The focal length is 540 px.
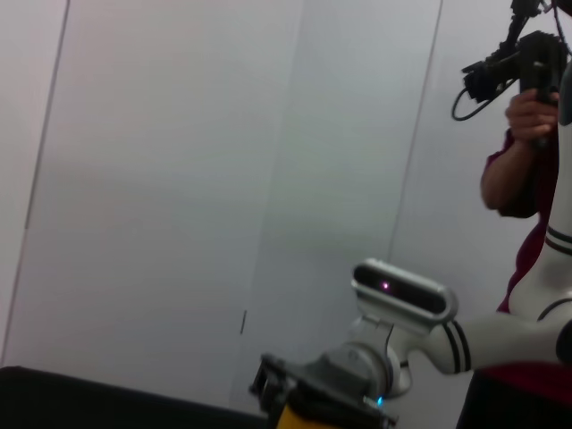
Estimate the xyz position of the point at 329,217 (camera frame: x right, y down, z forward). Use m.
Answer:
(0.129, 0.002, 1.416)

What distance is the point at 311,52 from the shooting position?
1.40 metres

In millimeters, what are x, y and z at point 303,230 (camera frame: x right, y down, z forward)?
(60, 34, 1404)

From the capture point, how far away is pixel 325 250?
141.6 cm

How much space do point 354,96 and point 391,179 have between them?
23.8 cm

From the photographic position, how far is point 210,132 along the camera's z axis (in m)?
0.93

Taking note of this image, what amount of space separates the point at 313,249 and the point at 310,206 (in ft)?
0.37

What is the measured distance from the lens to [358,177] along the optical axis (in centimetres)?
143.0

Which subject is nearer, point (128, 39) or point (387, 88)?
point (128, 39)

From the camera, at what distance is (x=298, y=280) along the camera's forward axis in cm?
138.9

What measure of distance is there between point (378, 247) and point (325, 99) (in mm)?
411

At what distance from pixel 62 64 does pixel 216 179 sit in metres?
0.31

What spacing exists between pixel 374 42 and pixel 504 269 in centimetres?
71.0

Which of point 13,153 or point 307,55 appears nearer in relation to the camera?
point 13,153

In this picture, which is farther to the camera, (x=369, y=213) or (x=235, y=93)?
(x=369, y=213)

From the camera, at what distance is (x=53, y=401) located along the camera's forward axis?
859 millimetres

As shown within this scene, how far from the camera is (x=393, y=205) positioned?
1450 millimetres

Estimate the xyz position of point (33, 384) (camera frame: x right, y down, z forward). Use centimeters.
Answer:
(-39.4, 26.9, 88.0)

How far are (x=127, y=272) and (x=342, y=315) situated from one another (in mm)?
642

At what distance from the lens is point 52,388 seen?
0.88 m

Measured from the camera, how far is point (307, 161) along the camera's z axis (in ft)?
4.60
